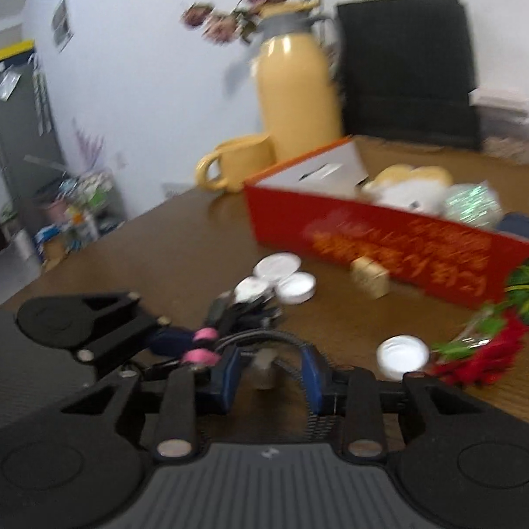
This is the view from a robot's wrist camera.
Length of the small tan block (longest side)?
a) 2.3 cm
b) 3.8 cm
b) 3.8 cm
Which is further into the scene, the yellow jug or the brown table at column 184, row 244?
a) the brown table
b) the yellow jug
b) the yellow jug
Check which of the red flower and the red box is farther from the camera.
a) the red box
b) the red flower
a) the red box
